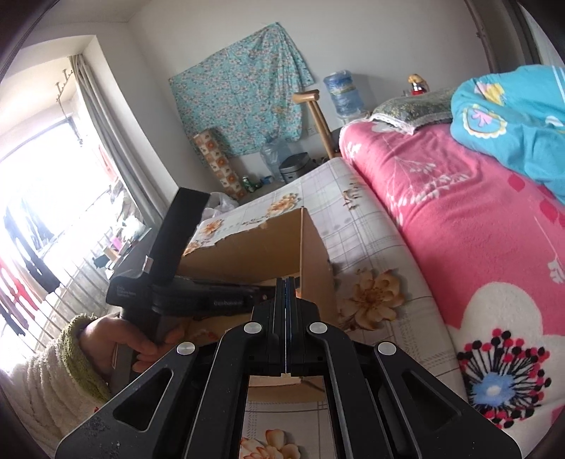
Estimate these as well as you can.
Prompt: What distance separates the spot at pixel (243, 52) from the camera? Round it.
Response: 147 centimeters

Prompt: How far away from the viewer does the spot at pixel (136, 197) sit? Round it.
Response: 163 centimeters

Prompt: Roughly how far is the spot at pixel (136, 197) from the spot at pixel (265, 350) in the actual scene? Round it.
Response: 211 centimeters

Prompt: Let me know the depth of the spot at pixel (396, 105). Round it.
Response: 56 centimeters

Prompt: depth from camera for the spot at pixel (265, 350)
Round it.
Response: 7 centimeters

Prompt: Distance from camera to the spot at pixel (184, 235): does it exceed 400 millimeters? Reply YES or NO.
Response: NO

